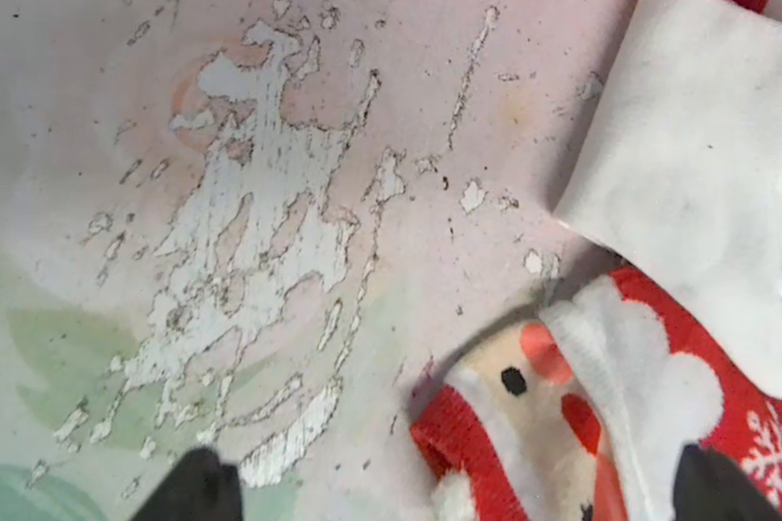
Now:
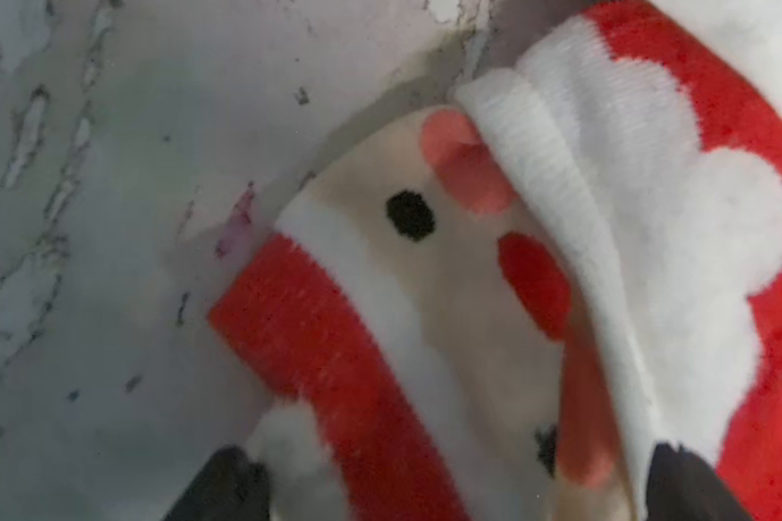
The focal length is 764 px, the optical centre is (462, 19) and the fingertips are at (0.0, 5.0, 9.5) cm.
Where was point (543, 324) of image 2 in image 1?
[586, 446]
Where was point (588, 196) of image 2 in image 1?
[611, 375]
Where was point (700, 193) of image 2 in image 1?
[669, 377]
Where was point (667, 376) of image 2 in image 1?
[653, 482]
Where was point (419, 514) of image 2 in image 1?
out of view
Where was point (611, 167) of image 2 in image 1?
[622, 360]
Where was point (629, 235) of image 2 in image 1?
[632, 399]
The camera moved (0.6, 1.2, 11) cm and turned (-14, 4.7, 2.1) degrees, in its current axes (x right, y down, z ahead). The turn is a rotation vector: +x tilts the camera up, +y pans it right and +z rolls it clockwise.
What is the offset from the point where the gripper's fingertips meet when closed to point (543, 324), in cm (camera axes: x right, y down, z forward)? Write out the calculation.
Same point in image 1: (586, 446)
Lens distortion: small, but non-square pixels can throw off triangulation
Depth by eye: about 10.4 cm
Right of the camera: about 1.1 cm
Down from the camera: about 3.9 cm
From the fingertips = (right, down, depth) - fingertips = (1.1, 3.9, 10.4) - (0.0, 5.0, 9.5) = (1.1, -1.1, 0.9) cm
Is that point where the fingertips would close? maybe
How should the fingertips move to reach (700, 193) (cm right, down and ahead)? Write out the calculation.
Same point in image 1: (669, 377)
Lens distortion: small
Corrected for the turn = (669, 377) rotated by (14, -4.7, -2.1) degrees = (598, 159)
Shift in x = 598 - 700 = -102 px
Pixels from centre = 598 - 462 = 136 px
Depth = (focal length * move right - pixels from centre * move ahead) / shift = (764 * 0.6 - 136 * 11) / (-102) = (458.4 - 1496) / (-102) = -1037.6 / (-102) = 10.2 cm
Right of the camera = (x - centre x) * depth / focal length = (700 - 462) * 10.2 / 764 = 3.2 cm
Down from the camera = (y - centre y) * depth / focal length = (193 - 19) * 10.2 / 764 = 2.3 cm
From the fingertips = (right, down, depth) - fingertips = (3.2, 2.3, 10.2) - (0.0, 5.0, 9.5) = (3.2, -2.7, 0.7) cm
Is that point where the fingertips would close? no
